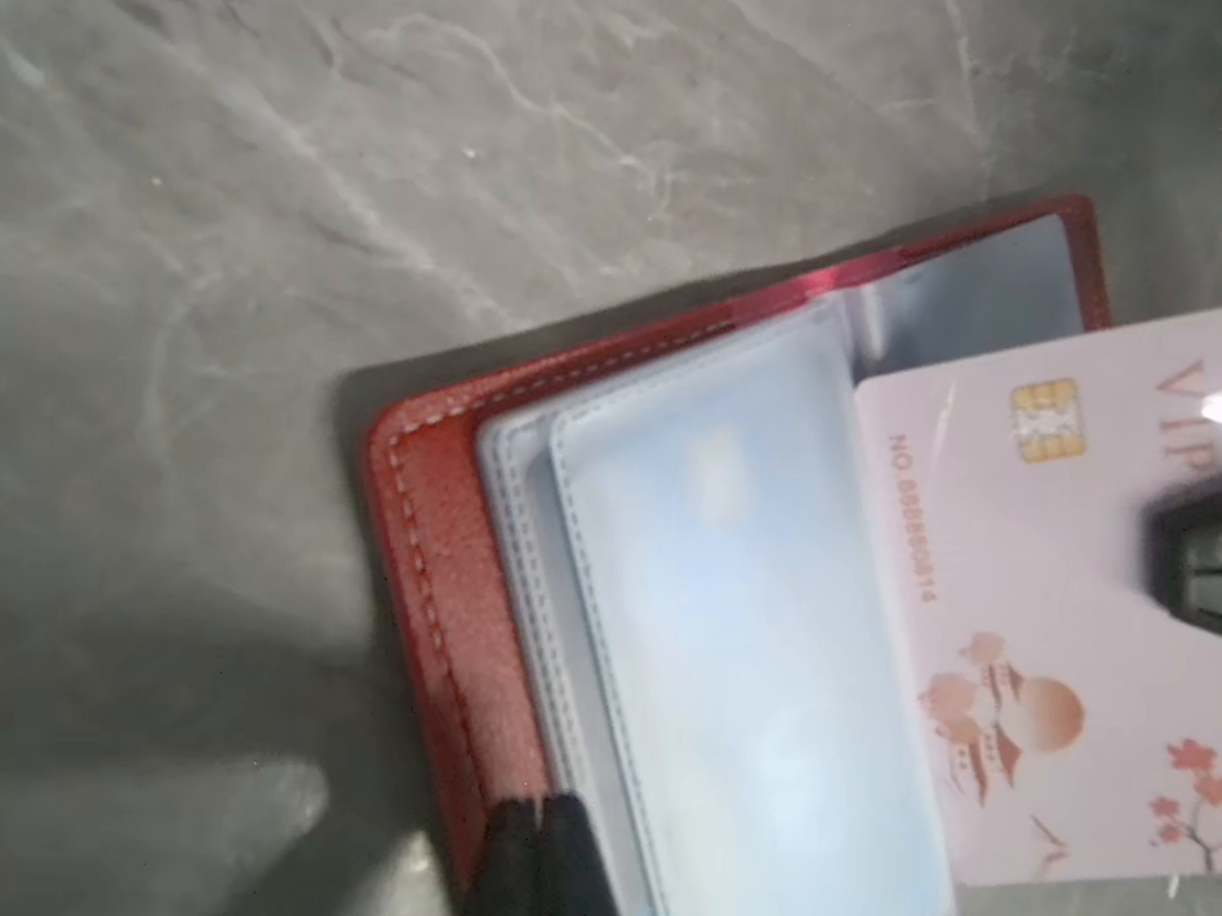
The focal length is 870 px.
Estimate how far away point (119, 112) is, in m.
0.091
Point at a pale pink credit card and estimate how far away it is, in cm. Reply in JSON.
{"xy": [1115, 734], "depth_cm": 13.5}
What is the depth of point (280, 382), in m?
0.098
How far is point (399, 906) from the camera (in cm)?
10.3
